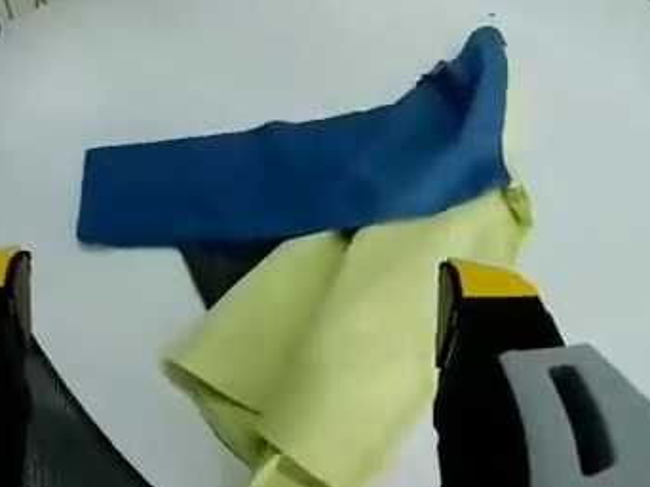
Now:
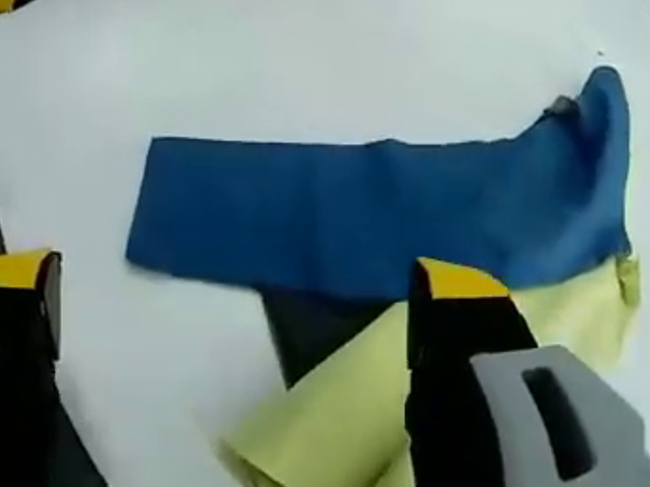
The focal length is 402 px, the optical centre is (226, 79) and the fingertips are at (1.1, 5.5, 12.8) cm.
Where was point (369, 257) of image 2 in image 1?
[264, 211]
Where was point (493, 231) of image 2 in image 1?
[364, 178]
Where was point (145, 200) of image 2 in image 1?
[86, 196]
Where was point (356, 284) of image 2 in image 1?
[254, 231]
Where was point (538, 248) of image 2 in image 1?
[410, 188]
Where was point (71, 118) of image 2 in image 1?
[23, 145]
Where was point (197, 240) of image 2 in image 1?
[128, 217]
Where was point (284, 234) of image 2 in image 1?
[195, 204]
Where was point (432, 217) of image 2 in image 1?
[315, 175]
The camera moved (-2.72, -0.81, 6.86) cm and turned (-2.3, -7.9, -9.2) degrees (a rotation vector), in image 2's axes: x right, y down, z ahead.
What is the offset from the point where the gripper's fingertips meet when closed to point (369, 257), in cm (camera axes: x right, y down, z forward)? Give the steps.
In image 1: (264, 211)
Lens distortion: too large to triangulate
Depth by eye: about 17.4 cm
Right of the camera: about 7.0 cm
Down from the camera: about 8.7 cm
From the fingertips = (right, down, depth) - fingertips = (7.0, 8.7, 17.4) - (1.1, 5.5, 12.8) = (5.9, 3.2, 4.6) cm
Between the fingers? no
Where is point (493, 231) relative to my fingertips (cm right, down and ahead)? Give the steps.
In image 1: (364, 178)
Lens distortion: too large to triangulate
Depth by eye: about 16.2 cm
Right of the camera: about 13.7 cm
Down from the camera: about 7.8 cm
From the fingertips = (right, down, depth) - fingertips = (13.7, 7.8, 16.2) - (1.1, 5.5, 12.8) = (12.6, 2.3, 3.4) cm
Between the fingers? no
